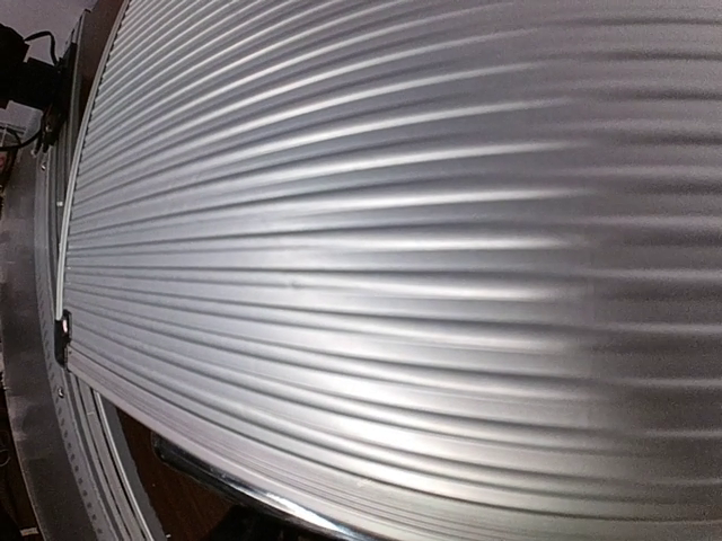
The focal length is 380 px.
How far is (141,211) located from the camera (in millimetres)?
69

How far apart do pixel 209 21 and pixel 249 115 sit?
0.034 m

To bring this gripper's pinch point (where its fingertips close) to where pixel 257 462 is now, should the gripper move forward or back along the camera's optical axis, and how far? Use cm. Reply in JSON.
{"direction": "back", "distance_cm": 4.3}

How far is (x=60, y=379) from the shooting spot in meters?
0.251

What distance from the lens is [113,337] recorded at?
0.239 ft

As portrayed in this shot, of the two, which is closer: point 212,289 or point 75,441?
point 212,289

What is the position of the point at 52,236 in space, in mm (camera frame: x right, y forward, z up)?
(-310, 288, 32)

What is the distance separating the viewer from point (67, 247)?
0.096m

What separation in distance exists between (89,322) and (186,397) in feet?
0.159

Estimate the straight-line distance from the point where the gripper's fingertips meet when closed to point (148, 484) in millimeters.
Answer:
169

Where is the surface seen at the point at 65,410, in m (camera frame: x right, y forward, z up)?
(-0.259, 0.243, -0.123)

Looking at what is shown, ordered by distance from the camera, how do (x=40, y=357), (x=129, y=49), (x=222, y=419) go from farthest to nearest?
1. (x=40, y=357)
2. (x=129, y=49)
3. (x=222, y=419)

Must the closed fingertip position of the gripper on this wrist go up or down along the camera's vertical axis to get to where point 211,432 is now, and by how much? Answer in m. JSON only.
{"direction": "up", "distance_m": 0.028}

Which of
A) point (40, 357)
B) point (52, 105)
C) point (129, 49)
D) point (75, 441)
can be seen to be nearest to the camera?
point (129, 49)

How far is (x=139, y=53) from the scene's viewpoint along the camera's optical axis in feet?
0.274

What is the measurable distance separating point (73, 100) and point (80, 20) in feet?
0.930

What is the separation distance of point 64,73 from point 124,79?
0.467 m

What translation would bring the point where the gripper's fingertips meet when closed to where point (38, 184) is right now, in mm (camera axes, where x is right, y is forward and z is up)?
(-417, 261, 161)

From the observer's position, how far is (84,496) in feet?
0.748

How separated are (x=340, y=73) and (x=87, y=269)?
8.5 centimetres

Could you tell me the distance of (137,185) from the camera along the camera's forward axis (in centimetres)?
7.2

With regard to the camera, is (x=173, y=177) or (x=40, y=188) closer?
(x=173, y=177)

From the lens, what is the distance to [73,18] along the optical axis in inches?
16.88

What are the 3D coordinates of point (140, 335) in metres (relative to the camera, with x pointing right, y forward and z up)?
(-0.045, 0.066, -0.013)

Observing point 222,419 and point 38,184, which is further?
point 38,184

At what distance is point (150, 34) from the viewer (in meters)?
0.082

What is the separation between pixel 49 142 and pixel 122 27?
0.384m
